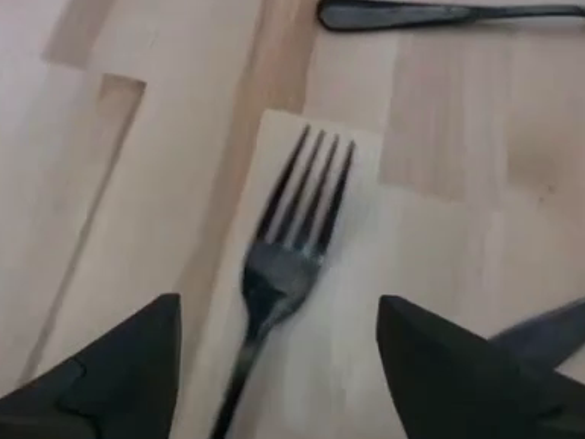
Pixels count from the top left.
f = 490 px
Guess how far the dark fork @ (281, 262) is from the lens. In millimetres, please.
155

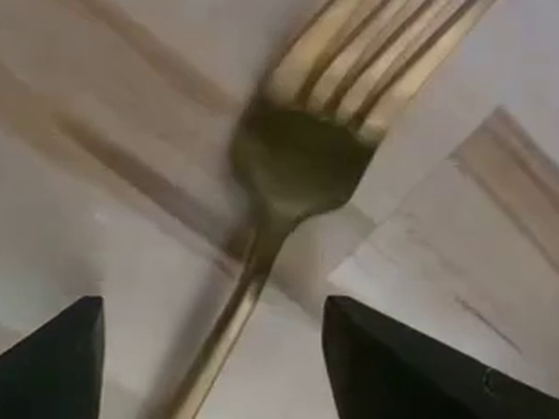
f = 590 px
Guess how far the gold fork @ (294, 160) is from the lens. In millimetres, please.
103

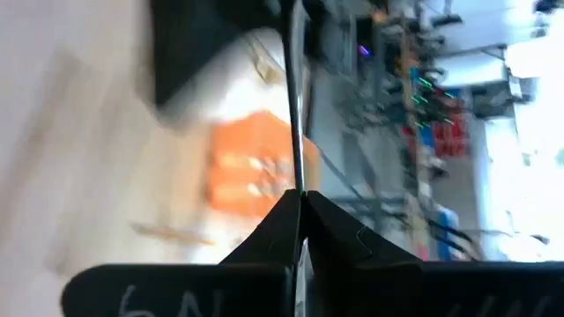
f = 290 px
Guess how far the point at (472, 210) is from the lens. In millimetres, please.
4179

